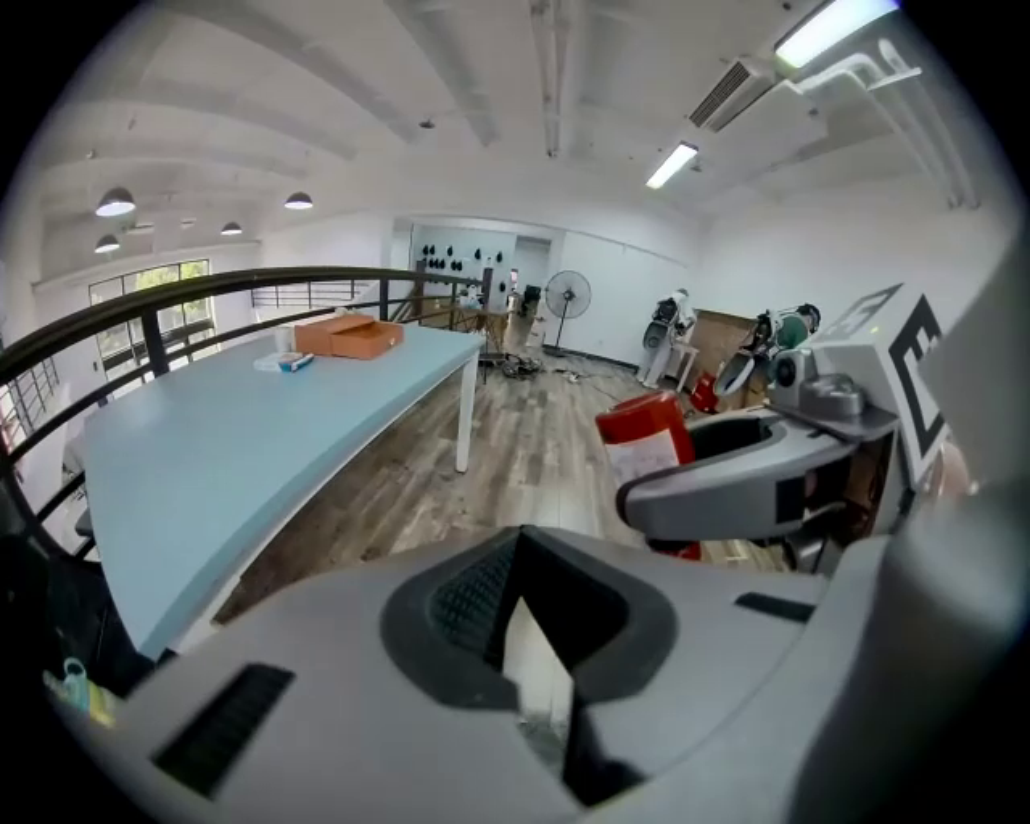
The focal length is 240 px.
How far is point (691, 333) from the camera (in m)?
3.660
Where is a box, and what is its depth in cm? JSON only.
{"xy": [351, 330], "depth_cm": 66.0}
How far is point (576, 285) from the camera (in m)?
3.810
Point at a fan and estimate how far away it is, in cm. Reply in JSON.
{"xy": [567, 293], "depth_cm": 390.1}
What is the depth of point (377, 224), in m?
3.675
